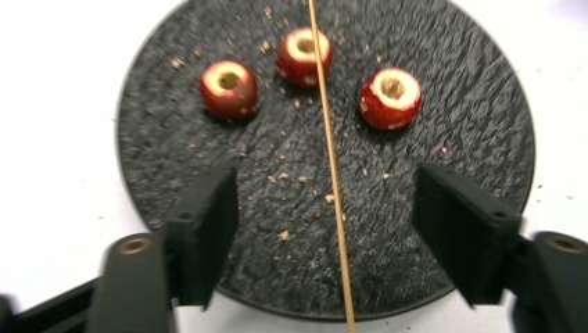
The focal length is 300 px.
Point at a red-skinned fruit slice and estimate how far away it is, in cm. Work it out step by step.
Position in the image: (390, 89)
Opposite edges: (390, 67), (390, 129)
Span in pixels = 129 - 67 = 62 px
Physical span ≈ 3.2 cm
Depth = focal length · physical span / span in pixels = 300 · 3.2 / 62 = 15.5 cm
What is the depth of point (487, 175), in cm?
14.4
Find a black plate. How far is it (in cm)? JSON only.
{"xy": [468, 133], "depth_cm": 15.7}
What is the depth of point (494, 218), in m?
0.067
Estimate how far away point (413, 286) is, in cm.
12.1
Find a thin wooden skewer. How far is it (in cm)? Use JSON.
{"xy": [346, 279], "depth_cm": 12.3}
